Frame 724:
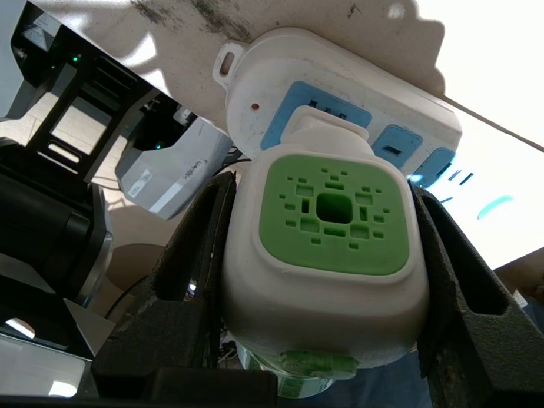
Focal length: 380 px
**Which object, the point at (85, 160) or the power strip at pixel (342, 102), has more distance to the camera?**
From the camera's viewpoint, the farther of the point at (85, 160) and the power strip at pixel (342, 102) is the point at (85, 160).

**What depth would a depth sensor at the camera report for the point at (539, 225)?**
The point at (539, 225) appears at a camera distance of 228 mm.

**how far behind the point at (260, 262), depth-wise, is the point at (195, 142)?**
The depth offset of the point at (195, 142) relative to the point at (260, 262) is 698 mm.

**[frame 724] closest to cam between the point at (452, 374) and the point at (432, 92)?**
Of the two, the point at (452, 374) and the point at (432, 92), the one nearest the camera is the point at (452, 374).

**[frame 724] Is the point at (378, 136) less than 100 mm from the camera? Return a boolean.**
false

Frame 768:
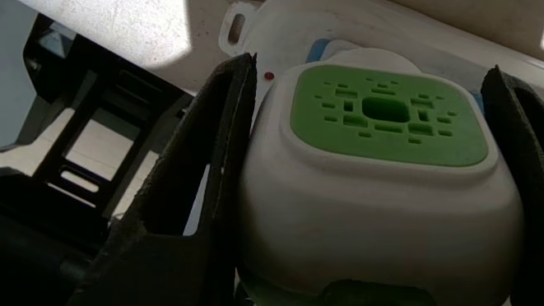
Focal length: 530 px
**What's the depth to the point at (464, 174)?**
The camera depth at the point at (464, 174) is 80 mm.

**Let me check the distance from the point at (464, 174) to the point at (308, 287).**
The point at (464, 174) and the point at (308, 287) sit about 30 mm from each other.

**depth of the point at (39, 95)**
From the lens, the point at (39, 95) is about 801 mm away.

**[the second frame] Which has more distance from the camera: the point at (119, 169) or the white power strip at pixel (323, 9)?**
Between the white power strip at pixel (323, 9) and the point at (119, 169), the greater distance from the camera belongs to the point at (119, 169).

